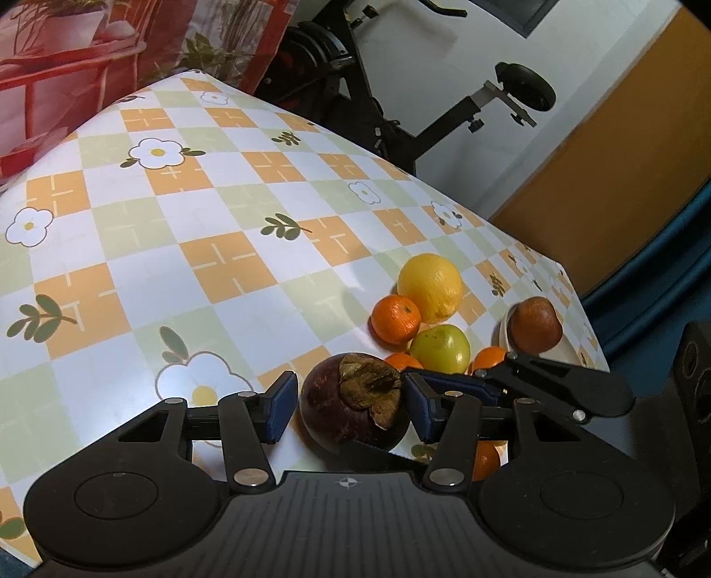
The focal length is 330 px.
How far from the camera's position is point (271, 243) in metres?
0.25

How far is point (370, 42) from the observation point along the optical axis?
1041 mm

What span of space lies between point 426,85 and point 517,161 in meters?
0.46

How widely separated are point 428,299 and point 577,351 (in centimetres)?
38.6

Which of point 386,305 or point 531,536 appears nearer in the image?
point 531,536

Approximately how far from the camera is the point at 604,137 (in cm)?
48.1

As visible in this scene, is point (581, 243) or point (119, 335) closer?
point (119, 335)

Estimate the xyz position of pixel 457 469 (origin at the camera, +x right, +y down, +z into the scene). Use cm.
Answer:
(2.3, 3.6, 6.1)

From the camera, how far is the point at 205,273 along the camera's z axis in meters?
0.21

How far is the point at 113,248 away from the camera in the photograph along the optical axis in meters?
0.18

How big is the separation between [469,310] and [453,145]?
107.0cm

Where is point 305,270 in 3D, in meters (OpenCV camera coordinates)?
(-0.034, -0.023, 0.256)

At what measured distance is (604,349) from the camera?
2.062 ft

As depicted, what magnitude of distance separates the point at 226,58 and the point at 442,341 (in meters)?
0.97

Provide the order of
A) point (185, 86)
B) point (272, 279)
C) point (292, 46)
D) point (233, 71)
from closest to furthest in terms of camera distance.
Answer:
point (272, 279) → point (185, 86) → point (233, 71) → point (292, 46)

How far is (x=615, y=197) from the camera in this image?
53.2 centimetres

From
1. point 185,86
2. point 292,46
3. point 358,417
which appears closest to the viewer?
point 358,417

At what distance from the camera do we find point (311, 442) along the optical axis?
0.18 meters

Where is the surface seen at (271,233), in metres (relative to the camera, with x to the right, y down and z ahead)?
(-0.062, -0.054, 0.261)

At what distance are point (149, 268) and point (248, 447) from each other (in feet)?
0.54

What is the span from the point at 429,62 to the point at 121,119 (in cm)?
117.9

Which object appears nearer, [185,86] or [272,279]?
[272,279]

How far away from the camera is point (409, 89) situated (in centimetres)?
109.6
